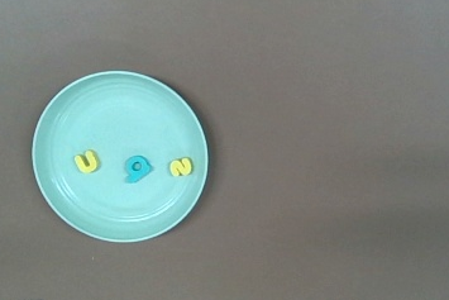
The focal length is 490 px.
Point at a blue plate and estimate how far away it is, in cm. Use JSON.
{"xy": [125, 117], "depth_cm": 56.3}
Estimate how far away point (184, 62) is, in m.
0.56
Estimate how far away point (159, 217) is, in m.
0.58
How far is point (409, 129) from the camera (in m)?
0.57
